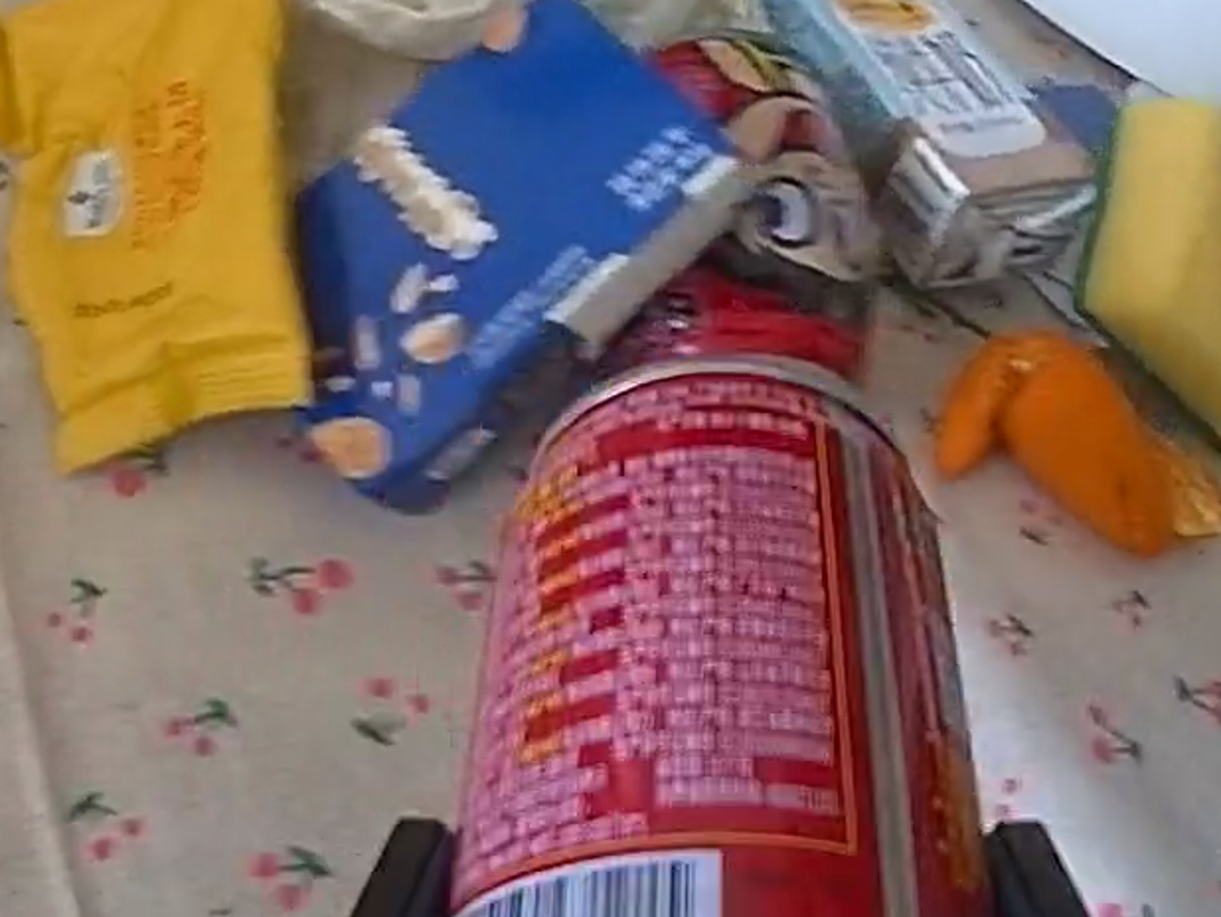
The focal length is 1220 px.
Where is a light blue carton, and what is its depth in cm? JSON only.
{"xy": [905, 58], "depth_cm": 28.8}
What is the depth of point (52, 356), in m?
0.20
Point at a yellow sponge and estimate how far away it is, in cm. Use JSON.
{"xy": [1210, 255], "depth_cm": 25.6}
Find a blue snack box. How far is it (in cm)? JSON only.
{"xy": [488, 234], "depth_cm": 20.6}
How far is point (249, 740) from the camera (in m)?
0.20
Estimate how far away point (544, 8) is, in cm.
21.2
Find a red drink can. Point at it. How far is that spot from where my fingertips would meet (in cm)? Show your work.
Where the fingertips would meet: at (712, 867), depth ≈ 13.1 cm
Red drink can: at (718, 769), depth ≈ 9.3 cm
Ahead = object depth − fingertip depth = 9.3 − 13.1 = -3.8 cm
Right of the fingertips ≈ 0.1 cm
Down from the fingertips ≈ -1.8 cm
Total distance = √(ahead² + right² + down²) = √((-3.8)² + 0.1² + (-1.8)²) = 4.2 cm
